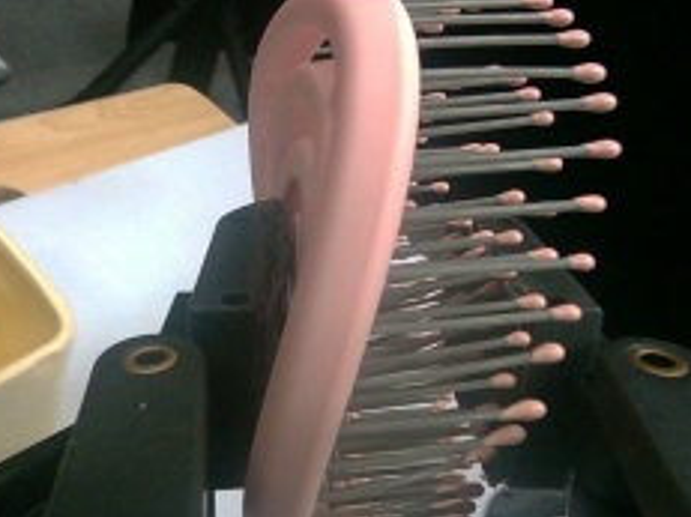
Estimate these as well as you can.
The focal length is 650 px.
In this image, the depth of pixel (444, 470) is roughly 82 millimetres.
In this image, the depth of pixel (333, 303) is roughly 63 millimetres.
In this image, the depth of pixel (572, 425) is roughly 83 millimetres.
In this image, the depth of pixel (73, 162) is roughly 493 millimetres.
In this image, the depth of pixel (160, 404) is roughly 65 millimetres.
